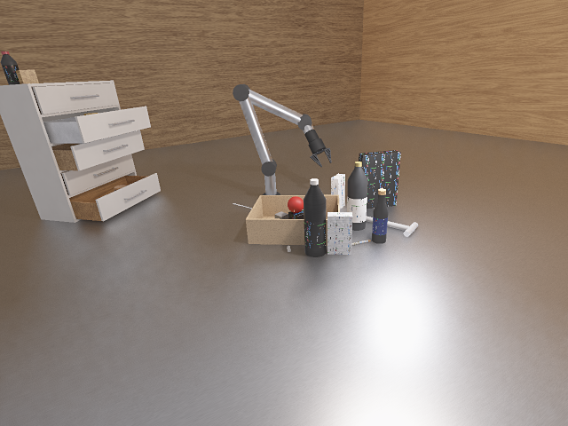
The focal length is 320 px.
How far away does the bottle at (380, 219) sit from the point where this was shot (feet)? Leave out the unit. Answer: 4.3
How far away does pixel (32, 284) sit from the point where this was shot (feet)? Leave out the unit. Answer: 4.0
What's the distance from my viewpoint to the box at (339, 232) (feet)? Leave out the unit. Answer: 4.1
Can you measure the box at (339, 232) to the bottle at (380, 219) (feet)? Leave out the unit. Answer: 0.6
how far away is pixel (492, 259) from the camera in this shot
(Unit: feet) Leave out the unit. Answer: 3.9
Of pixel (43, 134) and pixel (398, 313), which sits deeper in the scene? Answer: pixel (43, 134)
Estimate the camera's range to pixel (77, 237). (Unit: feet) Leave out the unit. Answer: 5.2
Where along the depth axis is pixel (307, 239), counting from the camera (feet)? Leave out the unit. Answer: 4.2
